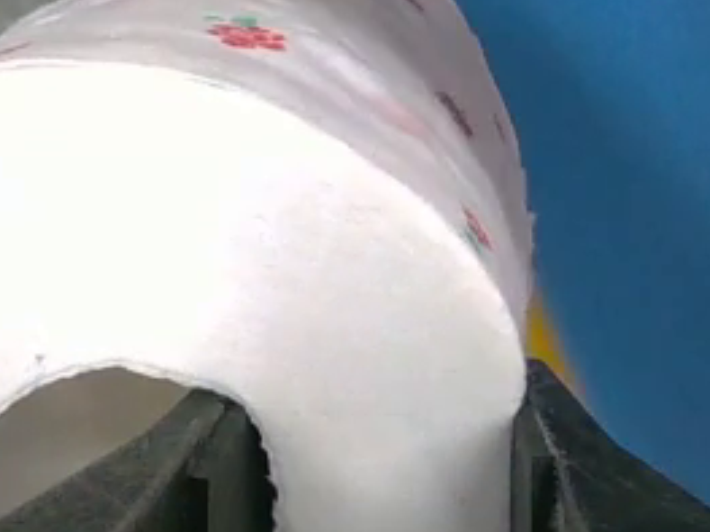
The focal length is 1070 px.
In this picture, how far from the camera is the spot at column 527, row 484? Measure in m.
0.116
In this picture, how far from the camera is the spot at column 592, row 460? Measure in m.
0.099
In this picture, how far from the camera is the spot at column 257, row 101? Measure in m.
0.112
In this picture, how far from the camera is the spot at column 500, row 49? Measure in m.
0.293
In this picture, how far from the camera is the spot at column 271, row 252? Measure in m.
0.118
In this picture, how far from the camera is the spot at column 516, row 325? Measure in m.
0.127
